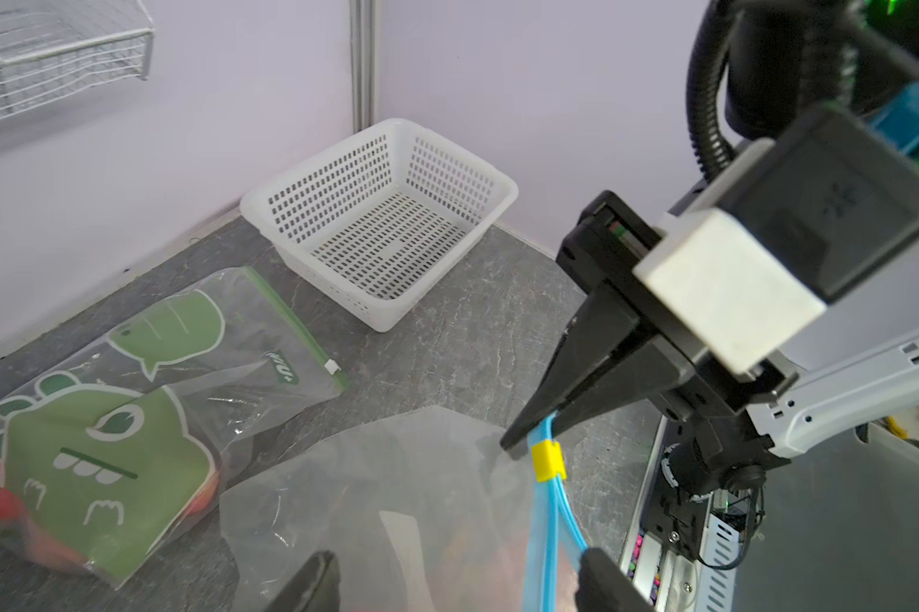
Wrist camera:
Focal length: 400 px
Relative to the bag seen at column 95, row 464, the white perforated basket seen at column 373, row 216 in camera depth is farther.
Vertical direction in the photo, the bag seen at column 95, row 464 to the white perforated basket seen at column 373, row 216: up.
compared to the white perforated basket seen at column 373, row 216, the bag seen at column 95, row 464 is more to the left in this shot.
